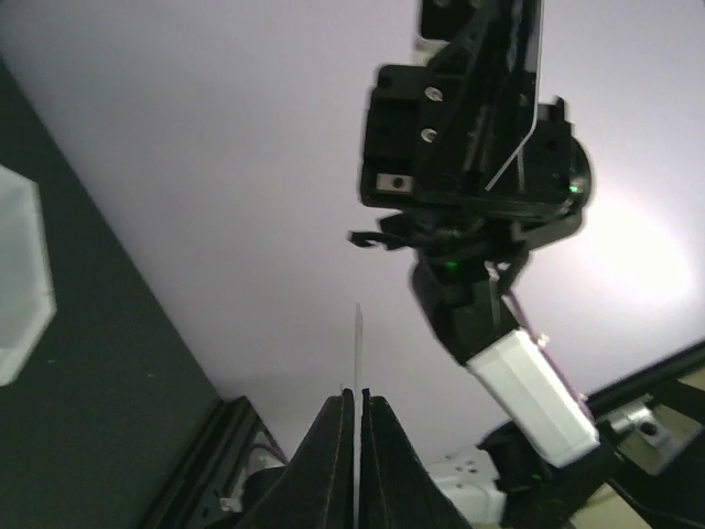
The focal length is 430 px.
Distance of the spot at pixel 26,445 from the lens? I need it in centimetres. 35.4 centimetres
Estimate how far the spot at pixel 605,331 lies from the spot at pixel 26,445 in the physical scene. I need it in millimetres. 787 millimetres
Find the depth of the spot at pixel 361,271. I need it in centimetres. 71.4 centimetres
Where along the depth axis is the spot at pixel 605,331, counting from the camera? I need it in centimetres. 72.2 centimetres
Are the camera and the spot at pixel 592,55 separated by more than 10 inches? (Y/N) Y
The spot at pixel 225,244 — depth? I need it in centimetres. 70.6 centimetres
